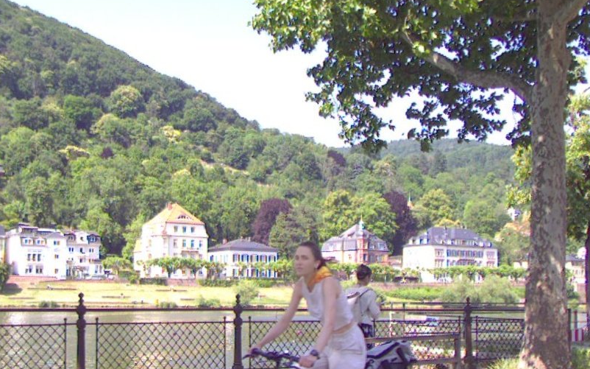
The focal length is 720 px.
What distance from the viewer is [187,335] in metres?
10.3

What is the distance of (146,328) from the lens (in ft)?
32.1

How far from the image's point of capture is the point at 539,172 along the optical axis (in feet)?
39.2

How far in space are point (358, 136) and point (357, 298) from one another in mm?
11323

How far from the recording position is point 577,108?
22.9 m

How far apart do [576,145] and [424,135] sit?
6.53 meters

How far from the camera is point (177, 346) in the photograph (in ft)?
33.0

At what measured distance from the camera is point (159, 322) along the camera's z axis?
991cm

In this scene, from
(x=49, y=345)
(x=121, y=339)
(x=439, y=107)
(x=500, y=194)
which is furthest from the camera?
(x=500, y=194)

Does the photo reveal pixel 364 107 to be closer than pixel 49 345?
No

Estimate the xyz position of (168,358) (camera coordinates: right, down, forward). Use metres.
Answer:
(-1.80, 2.37, 10.04)

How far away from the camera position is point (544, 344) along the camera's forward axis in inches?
451

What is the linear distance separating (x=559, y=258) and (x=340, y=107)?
572 cm

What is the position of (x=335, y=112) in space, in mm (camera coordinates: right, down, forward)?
(789, -1436, 16024)

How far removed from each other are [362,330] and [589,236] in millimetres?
19550

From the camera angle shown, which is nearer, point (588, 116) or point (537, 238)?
point (537, 238)

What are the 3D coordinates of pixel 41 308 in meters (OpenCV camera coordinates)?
(-3.31, 1.54, 8.99)

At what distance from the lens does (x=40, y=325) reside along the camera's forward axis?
890 cm

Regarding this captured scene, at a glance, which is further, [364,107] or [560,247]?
[364,107]

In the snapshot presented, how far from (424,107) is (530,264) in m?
6.47

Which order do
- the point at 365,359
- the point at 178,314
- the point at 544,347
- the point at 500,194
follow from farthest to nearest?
the point at 500,194 → the point at 544,347 → the point at 178,314 → the point at 365,359

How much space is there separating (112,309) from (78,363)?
822 mm

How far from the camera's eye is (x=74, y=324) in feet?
29.9
